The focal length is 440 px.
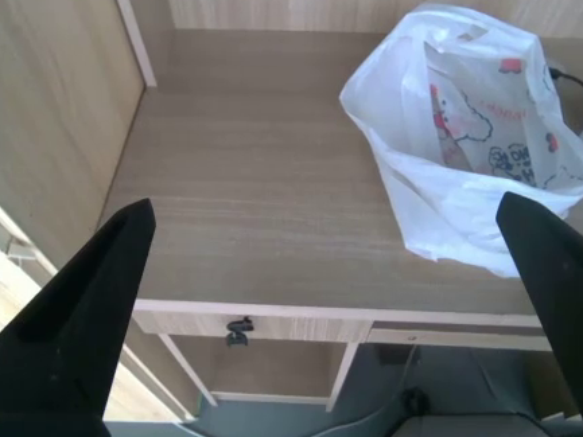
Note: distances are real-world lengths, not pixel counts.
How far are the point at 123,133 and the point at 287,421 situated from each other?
768 mm

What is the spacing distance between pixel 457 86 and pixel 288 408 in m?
0.791

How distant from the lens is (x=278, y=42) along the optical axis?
68.5 centimetres

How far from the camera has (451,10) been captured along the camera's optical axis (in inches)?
20.49

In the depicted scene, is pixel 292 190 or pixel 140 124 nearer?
pixel 292 190

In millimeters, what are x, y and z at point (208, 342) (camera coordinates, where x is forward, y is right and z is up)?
(914, -174, -256)

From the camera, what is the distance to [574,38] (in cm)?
69.4

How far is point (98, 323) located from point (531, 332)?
53.9 cm

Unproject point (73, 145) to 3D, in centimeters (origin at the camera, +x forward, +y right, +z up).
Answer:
(42.8, -21.1, 7.0)

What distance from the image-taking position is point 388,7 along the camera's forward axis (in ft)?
2.169

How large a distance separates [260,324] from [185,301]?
98 millimetres

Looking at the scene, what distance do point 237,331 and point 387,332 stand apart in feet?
0.586

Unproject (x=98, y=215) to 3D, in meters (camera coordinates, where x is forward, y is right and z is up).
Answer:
(0.492, -0.214, 0.003)

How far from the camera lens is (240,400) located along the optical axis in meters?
1.038

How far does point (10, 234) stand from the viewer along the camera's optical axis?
1.140 ft

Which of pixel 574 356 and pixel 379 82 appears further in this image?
pixel 379 82

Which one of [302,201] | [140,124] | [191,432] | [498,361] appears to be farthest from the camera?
[498,361]

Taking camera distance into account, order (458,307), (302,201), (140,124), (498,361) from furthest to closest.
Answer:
(498,361) → (140,124) → (302,201) → (458,307)

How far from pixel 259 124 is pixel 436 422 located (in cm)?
81.9

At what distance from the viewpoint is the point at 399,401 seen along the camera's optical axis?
1.045 meters

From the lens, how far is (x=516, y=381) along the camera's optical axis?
3.501ft

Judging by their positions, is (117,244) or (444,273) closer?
(117,244)

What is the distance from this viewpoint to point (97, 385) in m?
0.090
